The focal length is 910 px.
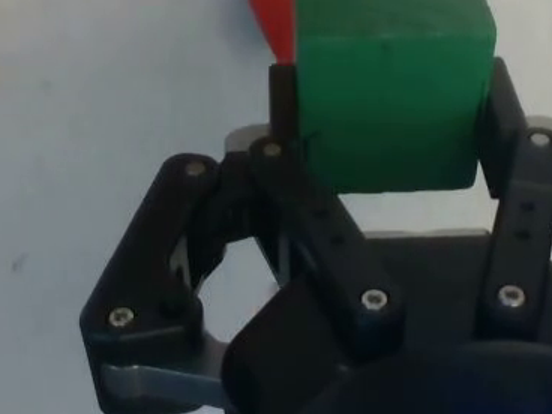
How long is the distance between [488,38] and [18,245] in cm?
39.7

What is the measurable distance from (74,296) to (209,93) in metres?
0.168

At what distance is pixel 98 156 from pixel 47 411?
22.1 cm

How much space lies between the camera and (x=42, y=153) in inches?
19.53

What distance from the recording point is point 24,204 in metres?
0.517

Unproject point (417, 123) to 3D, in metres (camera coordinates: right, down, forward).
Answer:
(0.032, -0.019, 0.209)

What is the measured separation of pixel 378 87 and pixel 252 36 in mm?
266

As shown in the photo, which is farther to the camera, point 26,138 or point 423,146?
point 26,138

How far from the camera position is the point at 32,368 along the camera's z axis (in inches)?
23.60

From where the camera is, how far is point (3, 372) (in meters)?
0.601

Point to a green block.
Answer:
(389, 62)

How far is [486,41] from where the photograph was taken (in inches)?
7.66

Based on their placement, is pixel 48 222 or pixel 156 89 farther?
pixel 48 222

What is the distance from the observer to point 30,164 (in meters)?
0.500

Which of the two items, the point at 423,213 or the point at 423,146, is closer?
the point at 423,146

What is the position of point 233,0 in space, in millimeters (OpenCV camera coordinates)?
(-21, -100, 447)

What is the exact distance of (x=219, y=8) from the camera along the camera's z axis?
0.449 m

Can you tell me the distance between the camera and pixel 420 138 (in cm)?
21.2
